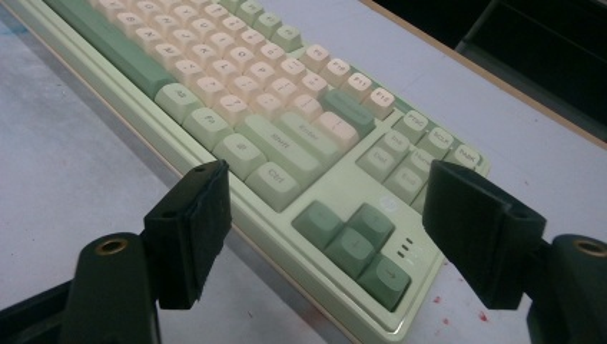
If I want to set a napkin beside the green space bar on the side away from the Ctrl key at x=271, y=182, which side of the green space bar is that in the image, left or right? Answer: left
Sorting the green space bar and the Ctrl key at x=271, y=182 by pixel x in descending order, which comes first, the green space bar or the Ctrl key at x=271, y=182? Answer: the Ctrl key
